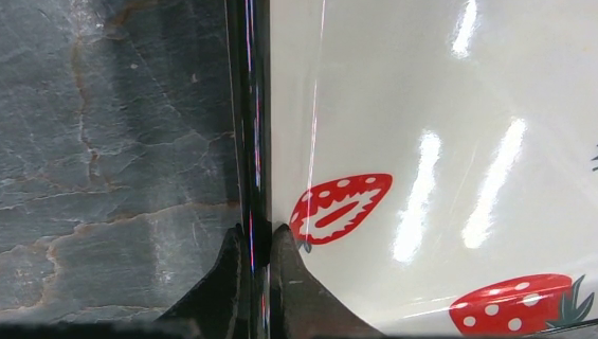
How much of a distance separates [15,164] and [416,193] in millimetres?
126

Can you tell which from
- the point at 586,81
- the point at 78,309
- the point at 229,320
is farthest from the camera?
the point at 78,309

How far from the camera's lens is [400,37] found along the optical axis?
0.121 metres

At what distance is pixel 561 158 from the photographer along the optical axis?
0.169m

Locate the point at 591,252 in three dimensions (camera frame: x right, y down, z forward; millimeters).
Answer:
(135, 39, 219)

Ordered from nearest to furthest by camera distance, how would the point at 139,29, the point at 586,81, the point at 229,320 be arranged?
the point at 229,320
the point at 139,29
the point at 586,81

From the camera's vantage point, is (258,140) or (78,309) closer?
(258,140)

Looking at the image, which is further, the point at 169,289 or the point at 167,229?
the point at 169,289

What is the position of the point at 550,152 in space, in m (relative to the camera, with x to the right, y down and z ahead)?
(0.088, -0.006, 0.166)

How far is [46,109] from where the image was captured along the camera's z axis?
0.112m

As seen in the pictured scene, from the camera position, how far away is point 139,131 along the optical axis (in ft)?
0.403

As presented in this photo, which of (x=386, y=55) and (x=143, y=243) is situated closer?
(x=386, y=55)

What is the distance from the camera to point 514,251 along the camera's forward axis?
0.203 m

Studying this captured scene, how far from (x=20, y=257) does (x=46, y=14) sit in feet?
0.282

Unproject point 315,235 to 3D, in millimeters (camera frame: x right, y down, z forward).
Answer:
(6, 24, 163)

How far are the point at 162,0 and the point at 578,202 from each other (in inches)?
6.89

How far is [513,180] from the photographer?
0.562 ft

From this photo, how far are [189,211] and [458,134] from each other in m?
0.089

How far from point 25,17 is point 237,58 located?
0.048m

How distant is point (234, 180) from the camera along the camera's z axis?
14.4 cm

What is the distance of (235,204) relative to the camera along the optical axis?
151mm

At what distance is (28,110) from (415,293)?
169 mm

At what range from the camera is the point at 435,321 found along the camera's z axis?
0.744 ft
